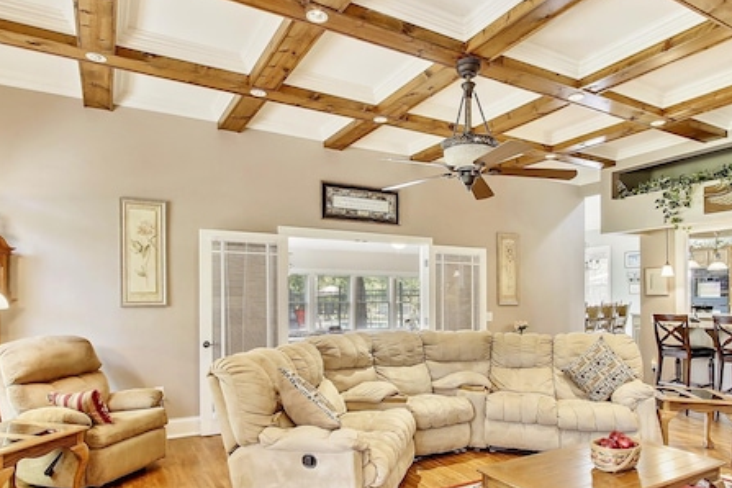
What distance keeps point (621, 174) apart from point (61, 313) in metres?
6.80

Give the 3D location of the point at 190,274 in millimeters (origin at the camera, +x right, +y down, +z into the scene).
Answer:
(-1753, 314, 5049)

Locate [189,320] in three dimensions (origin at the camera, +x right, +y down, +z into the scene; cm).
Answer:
(-176, 77, 499)

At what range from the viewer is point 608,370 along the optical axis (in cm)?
419

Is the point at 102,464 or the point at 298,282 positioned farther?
the point at 298,282

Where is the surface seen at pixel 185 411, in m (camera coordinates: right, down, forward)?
(-1.78, 1.67, 4.89)

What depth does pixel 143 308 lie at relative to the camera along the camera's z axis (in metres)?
4.79

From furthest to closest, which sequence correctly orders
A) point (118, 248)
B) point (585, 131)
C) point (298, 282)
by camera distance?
1. point (298, 282)
2. point (585, 131)
3. point (118, 248)

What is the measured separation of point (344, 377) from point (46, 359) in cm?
228

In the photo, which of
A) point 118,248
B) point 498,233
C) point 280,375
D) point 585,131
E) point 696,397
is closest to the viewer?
point 280,375

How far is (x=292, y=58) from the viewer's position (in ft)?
12.1

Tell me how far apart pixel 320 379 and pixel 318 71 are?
99.9 inches

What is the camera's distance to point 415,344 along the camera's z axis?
4754mm

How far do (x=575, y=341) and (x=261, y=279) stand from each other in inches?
125

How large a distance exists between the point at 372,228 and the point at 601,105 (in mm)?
2771

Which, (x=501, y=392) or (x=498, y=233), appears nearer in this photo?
(x=501, y=392)

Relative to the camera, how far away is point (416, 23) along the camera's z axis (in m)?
3.39

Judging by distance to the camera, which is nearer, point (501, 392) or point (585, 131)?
point (501, 392)

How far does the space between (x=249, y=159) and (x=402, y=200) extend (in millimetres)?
1942

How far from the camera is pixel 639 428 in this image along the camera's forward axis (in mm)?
3841

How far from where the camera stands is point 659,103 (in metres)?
4.83

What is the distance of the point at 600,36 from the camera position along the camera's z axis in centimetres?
370

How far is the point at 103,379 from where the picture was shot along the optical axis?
418 centimetres
